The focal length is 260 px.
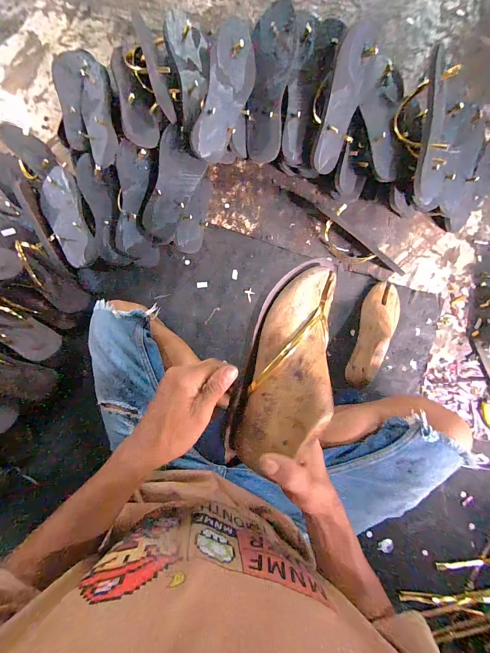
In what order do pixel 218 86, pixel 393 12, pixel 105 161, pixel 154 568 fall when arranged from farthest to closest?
1. pixel 393 12
2. pixel 105 161
3. pixel 218 86
4. pixel 154 568

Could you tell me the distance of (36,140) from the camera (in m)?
0.689

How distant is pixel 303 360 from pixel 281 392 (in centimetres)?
4.1

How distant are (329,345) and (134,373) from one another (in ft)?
1.365

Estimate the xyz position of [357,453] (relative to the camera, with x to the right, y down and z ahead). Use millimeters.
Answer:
(186, 211, 437)

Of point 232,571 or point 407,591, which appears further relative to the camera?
point 407,591

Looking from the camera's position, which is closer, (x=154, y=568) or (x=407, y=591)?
(x=154, y=568)

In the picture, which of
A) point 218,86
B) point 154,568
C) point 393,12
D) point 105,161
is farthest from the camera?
point 393,12

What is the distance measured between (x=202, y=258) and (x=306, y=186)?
0.321 m

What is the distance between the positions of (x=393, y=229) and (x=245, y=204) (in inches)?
14.71

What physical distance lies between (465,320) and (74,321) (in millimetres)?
906

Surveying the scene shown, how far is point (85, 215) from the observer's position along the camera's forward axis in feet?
1.823

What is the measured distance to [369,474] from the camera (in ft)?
1.372

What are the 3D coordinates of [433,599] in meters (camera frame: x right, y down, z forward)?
(0.382, 0.553, 0.534)

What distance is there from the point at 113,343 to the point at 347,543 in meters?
0.454

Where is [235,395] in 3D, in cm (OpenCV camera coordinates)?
(-1.2, 8.3, 31.7)

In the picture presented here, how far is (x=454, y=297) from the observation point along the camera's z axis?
24.71 inches

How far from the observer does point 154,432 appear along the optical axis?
0.277 metres

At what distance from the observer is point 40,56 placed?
0.733 meters

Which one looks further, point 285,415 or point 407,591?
point 407,591

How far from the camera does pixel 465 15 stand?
29.57 inches

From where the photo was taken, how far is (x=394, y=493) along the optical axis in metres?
0.408

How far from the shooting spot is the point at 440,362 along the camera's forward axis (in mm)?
609
